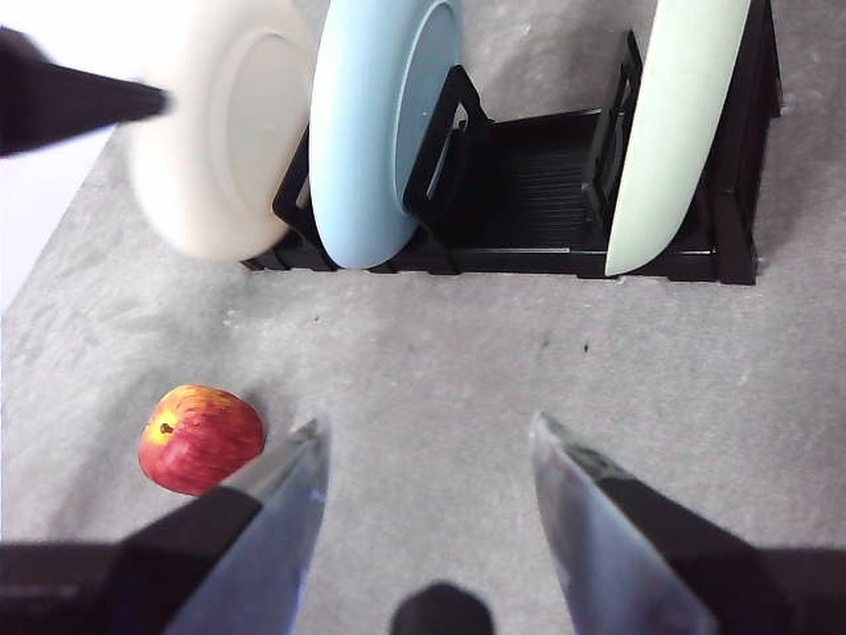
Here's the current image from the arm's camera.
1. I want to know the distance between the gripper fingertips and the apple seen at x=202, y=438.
29.1 cm.
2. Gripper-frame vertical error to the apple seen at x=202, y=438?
Down: 13.8 cm.
